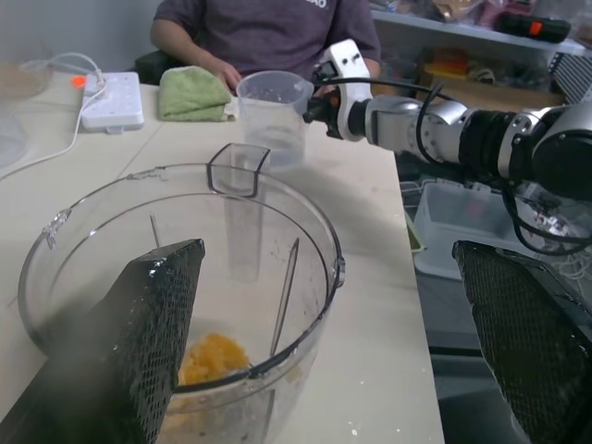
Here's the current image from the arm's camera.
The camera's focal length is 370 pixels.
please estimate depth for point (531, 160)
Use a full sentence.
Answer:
Along the camera's viewing axis, point (531, 160) is 0.29 metres out.
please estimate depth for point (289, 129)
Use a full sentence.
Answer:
Along the camera's viewing axis, point (289, 129) is 0.49 metres out.
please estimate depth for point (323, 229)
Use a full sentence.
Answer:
Along the camera's viewing axis, point (323, 229) is 0.18 metres out.
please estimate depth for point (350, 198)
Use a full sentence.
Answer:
Along the camera's viewing axis, point (350, 198) is 0.49 metres out.
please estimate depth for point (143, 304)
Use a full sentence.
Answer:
Along the camera's viewing axis, point (143, 304) is 0.06 metres out.
